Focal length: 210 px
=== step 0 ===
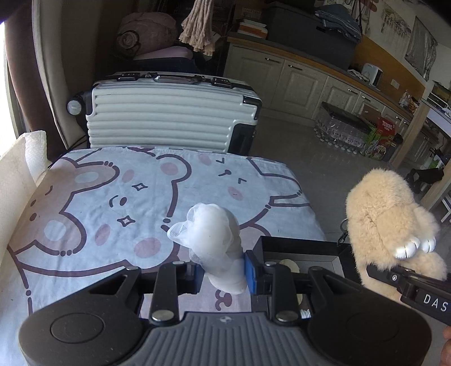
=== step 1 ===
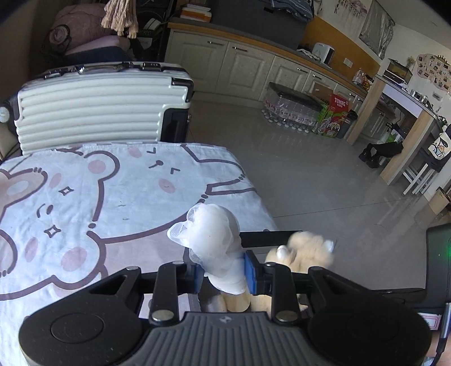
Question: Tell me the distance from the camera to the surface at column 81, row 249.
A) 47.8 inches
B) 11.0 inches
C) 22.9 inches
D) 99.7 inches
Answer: B

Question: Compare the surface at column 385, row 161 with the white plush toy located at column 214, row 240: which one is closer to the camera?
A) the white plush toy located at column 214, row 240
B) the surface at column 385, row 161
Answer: A

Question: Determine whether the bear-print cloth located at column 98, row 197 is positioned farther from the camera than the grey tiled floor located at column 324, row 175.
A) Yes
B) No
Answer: B

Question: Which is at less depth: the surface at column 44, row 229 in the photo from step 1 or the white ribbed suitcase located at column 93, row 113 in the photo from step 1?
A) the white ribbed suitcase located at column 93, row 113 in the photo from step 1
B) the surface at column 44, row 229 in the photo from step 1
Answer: B

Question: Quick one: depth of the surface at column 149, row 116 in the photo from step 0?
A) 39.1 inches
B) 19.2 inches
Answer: B

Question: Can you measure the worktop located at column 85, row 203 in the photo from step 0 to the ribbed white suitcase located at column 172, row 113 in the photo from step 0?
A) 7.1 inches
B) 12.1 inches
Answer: B

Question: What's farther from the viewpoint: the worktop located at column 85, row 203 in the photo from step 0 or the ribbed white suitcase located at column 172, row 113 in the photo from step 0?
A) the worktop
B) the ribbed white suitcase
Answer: B

